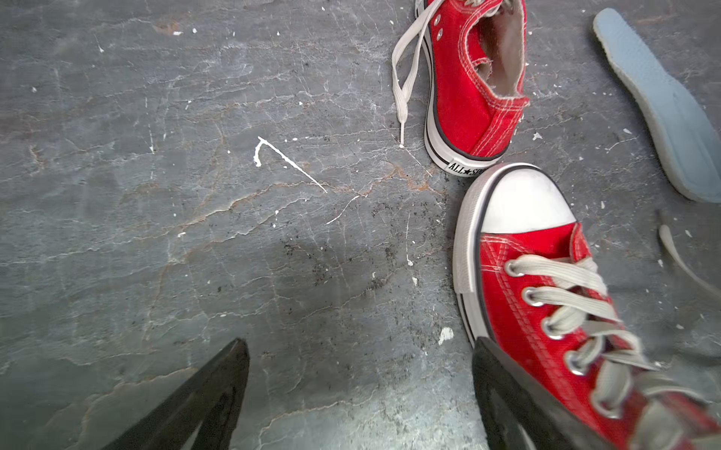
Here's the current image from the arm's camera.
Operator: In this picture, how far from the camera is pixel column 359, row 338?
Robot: 16.3 centimeters
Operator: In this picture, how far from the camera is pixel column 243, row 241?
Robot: 17.3 centimeters
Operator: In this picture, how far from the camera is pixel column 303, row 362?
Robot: 15.4 centimeters
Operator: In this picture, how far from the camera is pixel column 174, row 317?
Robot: 15.3 centimeters
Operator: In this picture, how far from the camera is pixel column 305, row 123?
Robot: 21.1 centimeters
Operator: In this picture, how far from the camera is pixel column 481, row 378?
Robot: 8.8 centimeters
